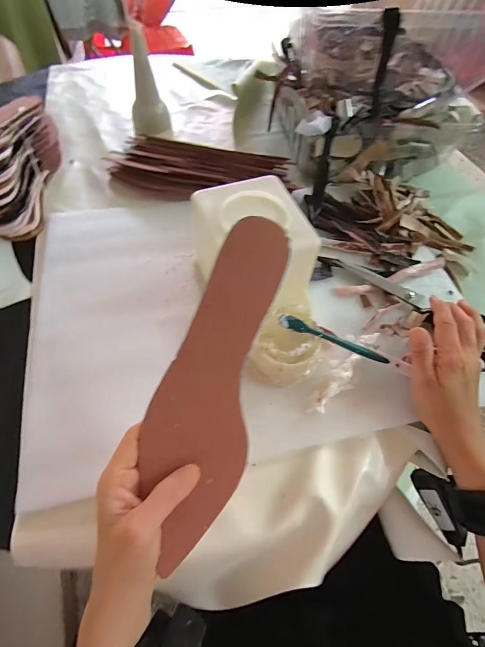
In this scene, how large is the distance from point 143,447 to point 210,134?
56.8 cm

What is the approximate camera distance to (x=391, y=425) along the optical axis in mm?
335

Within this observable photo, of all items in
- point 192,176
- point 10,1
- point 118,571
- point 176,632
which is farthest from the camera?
point 10,1

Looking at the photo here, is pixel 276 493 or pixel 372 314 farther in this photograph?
pixel 372 314

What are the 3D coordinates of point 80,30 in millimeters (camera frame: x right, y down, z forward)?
(-636, -1150, 1275)

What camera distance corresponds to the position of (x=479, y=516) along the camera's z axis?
0.28 m

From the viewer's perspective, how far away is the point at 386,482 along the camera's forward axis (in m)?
0.32

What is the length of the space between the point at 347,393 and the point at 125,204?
39.7 cm

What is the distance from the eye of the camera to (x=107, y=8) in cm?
125.4

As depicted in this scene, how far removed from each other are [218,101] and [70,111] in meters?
0.28

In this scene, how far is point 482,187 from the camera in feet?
5.39

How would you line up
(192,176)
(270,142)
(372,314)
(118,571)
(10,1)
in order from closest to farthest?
(118,571)
(372,314)
(192,176)
(270,142)
(10,1)

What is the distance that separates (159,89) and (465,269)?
25.30 inches

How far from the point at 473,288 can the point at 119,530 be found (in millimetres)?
489

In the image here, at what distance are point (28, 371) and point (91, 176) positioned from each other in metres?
0.34

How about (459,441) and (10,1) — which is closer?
(459,441)

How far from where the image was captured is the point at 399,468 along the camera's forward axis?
12.89 inches

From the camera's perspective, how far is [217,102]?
64.0 cm

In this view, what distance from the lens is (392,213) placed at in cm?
45.6

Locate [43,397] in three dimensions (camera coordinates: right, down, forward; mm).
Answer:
(-200, 74, 324)

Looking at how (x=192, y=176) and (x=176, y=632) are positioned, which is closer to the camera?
(x=176, y=632)

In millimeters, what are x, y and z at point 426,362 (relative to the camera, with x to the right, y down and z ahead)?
(178, 37, 313)

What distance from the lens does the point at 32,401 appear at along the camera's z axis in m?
0.33
